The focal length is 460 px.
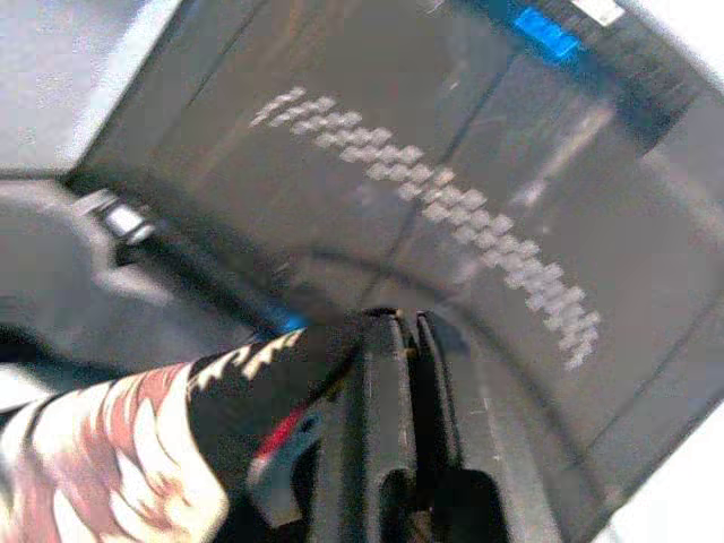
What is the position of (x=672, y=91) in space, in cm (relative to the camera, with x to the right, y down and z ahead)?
(17.2, -9.7, 25.3)

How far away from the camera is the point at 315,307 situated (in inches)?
13.22

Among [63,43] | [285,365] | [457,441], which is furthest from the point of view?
[63,43]

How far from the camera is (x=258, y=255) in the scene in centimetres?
33.8

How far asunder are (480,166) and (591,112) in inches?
2.71

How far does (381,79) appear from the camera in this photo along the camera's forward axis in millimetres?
294

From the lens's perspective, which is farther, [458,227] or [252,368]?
[458,227]

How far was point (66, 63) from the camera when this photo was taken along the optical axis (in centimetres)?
43.6

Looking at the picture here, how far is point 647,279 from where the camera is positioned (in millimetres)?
279

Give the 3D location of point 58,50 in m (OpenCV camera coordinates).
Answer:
(-0.282, -0.200, 0.423)

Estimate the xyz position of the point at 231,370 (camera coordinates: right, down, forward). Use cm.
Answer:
(-3.2, 2.5, 11.1)

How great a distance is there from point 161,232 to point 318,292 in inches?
4.76

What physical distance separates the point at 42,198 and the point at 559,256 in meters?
0.318

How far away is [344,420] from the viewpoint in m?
0.073

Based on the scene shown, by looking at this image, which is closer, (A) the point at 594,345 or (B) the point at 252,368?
(B) the point at 252,368

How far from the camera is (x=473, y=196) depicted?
0.292 metres

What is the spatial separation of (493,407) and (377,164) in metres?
0.247

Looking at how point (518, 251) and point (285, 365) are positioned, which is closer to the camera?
point (285, 365)

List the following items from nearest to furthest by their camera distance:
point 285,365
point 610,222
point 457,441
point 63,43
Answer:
point 457,441
point 285,365
point 610,222
point 63,43

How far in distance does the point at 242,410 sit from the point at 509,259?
230 mm

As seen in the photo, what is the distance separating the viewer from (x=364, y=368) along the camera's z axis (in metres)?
0.081

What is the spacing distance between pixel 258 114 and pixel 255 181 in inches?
1.82

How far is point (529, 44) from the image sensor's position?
10.61 inches
